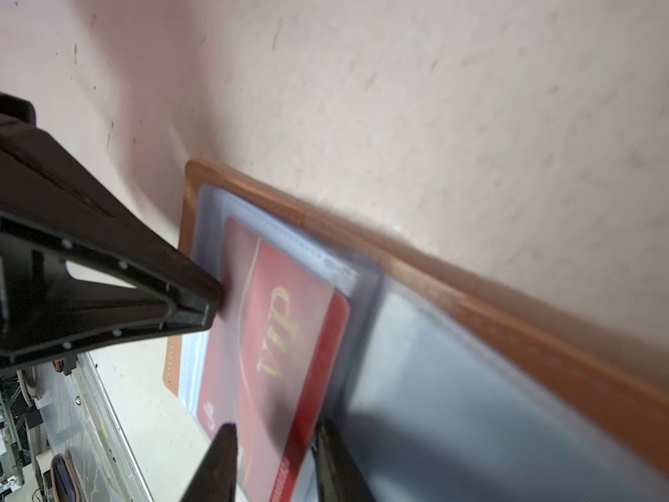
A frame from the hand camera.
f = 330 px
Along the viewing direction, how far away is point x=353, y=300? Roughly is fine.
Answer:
80 mm.
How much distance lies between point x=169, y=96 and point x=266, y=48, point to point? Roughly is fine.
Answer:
56 mm.
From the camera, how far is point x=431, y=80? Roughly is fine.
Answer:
65 mm.
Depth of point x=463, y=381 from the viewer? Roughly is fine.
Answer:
74 mm.
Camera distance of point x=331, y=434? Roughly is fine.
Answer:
87 mm.
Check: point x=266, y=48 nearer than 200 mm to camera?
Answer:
Yes.
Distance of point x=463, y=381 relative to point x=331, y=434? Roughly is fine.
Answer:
36 mm.
